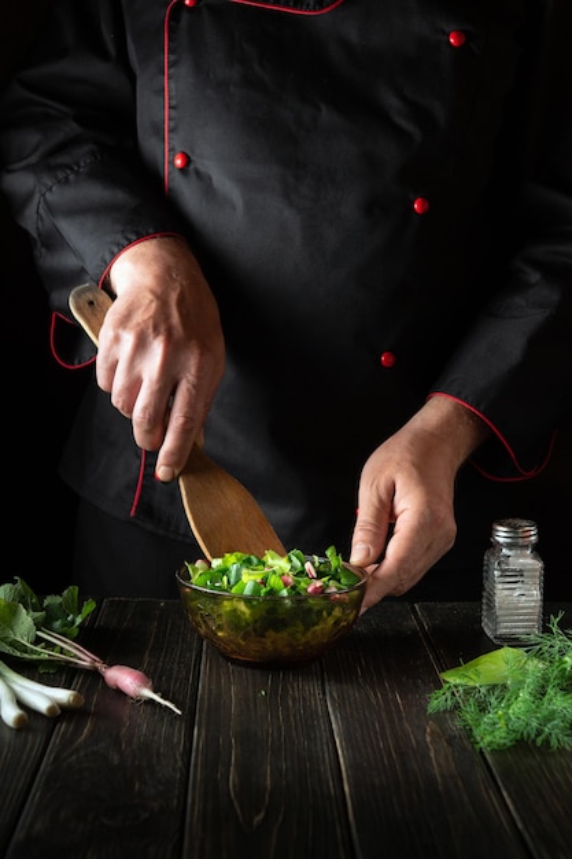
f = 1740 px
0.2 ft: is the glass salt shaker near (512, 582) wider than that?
No.
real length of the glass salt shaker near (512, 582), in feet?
0.3
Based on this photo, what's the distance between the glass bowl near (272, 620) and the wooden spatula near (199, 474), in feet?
0.7
